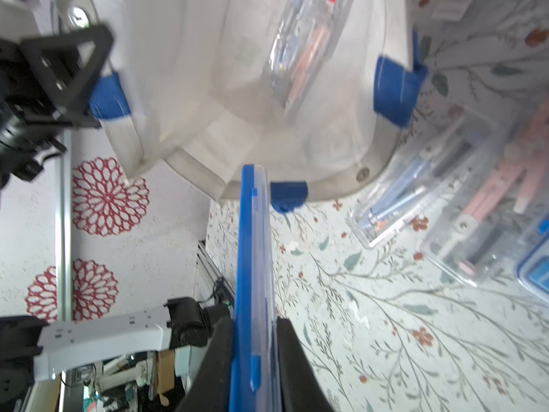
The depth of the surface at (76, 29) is 0.188 m.
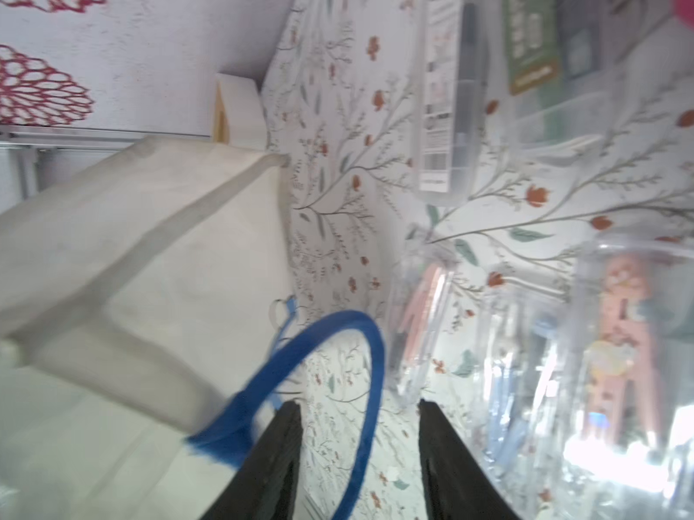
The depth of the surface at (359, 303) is 0.325 m.
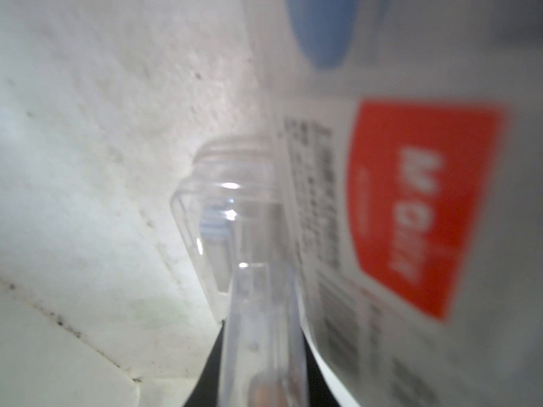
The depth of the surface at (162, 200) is 0.089 m.
